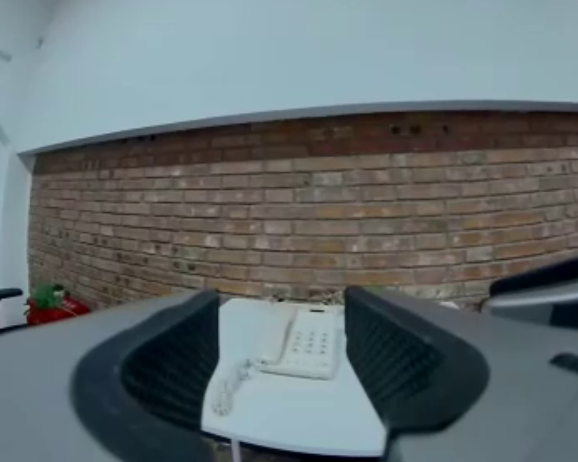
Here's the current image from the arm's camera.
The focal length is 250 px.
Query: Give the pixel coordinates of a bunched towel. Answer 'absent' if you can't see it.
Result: absent
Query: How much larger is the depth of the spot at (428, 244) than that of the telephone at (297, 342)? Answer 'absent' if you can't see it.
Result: About 0.265 m.
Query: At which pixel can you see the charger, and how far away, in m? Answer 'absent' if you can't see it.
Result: absent
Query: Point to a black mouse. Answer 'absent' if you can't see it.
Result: absent
